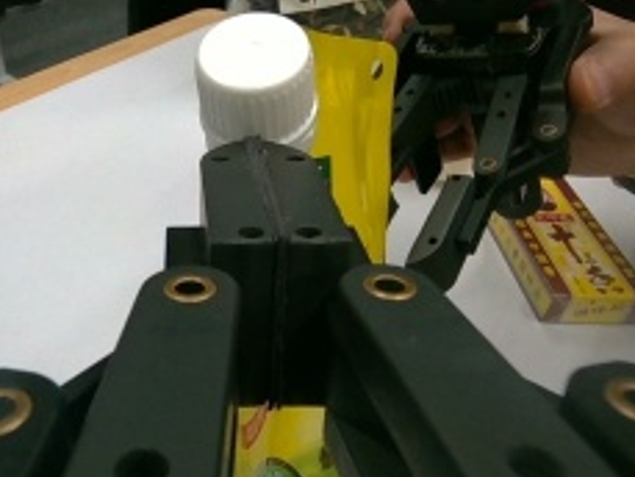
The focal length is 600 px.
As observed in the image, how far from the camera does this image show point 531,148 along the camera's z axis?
0.224m

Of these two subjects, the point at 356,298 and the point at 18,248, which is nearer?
the point at 356,298

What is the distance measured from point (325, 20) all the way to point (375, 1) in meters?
0.042

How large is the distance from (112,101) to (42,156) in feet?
0.342

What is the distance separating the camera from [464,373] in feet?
0.216

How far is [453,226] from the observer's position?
0.687 ft

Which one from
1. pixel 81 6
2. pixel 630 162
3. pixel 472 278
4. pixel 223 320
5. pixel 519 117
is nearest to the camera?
pixel 223 320

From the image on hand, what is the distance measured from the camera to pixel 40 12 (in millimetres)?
2379

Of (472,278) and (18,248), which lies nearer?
(18,248)

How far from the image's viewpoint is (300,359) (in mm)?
93

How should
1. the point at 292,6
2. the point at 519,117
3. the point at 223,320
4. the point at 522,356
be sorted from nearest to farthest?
the point at 223,320 → the point at 519,117 → the point at 522,356 → the point at 292,6

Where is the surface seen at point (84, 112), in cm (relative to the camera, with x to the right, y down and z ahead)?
(-20.3, -11.1, 49.9)

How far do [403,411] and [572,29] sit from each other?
0.710 ft

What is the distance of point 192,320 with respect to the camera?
0.070 metres

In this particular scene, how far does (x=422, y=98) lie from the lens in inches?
10.02

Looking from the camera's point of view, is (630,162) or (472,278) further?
(472,278)

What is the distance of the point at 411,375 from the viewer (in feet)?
0.213

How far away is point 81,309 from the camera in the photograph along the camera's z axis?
331 mm

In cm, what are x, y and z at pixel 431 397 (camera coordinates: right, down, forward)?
(1.1, 1.6, 6.2)

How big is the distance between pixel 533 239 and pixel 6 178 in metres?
0.362

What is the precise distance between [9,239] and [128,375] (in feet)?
1.155

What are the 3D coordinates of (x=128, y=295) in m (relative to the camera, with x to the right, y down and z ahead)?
(-0.112, 0.034, 0.344)

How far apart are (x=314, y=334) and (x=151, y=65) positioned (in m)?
0.555
